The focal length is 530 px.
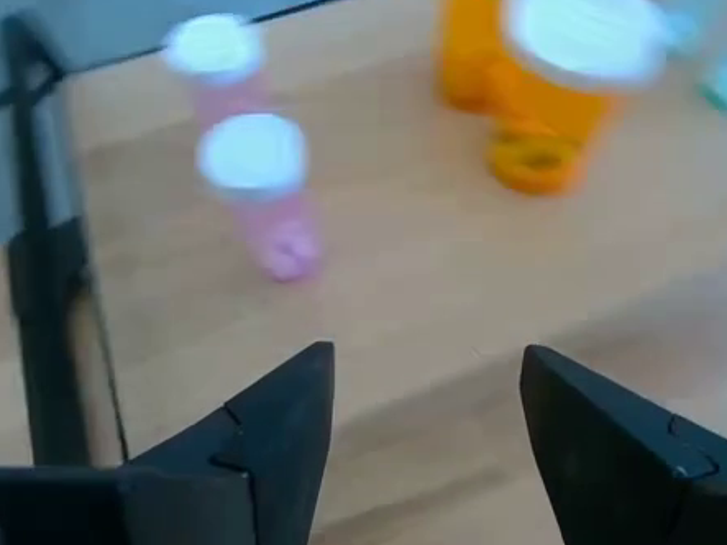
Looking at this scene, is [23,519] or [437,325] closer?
[23,519]

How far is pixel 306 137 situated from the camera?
233mm

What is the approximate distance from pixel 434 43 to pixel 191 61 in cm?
12.9

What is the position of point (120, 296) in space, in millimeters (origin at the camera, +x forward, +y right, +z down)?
(204, -92, 9)

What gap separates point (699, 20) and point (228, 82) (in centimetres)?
21.5

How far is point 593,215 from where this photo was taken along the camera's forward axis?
208 millimetres

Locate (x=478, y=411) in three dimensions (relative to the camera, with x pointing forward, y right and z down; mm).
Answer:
(321, 70, 85)

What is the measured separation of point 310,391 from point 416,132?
0.172 m

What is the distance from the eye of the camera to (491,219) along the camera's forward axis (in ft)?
0.689

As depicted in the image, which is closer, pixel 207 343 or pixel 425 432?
pixel 207 343

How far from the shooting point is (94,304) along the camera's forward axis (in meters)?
0.210

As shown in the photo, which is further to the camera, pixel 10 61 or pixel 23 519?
pixel 10 61

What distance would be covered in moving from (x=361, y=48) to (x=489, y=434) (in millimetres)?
226

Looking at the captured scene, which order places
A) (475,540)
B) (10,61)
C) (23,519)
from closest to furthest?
(23,519), (10,61), (475,540)

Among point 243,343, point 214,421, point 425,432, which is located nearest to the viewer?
point 214,421

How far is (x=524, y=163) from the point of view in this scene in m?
0.213

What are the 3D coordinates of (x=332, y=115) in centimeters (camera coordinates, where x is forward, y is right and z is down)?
(23.8, -1.4, -7.0)

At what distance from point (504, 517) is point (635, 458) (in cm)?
26.1

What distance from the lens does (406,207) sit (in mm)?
214

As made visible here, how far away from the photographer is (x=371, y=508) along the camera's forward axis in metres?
0.300

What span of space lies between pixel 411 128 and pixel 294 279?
0.086 metres

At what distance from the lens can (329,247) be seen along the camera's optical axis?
208 millimetres

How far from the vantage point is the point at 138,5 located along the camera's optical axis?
180.8 centimetres
